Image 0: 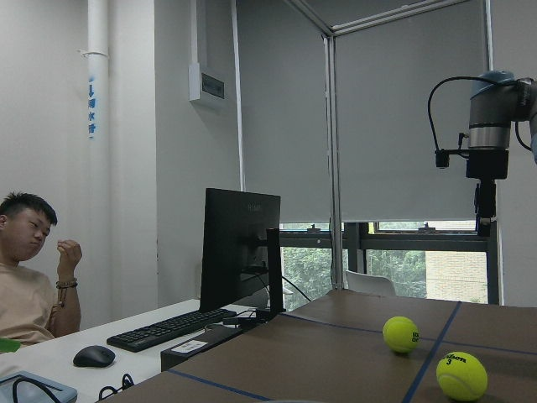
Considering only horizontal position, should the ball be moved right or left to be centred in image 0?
Left

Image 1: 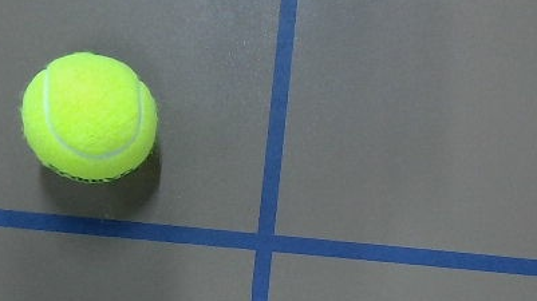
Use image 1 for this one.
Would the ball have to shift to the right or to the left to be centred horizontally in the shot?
Right

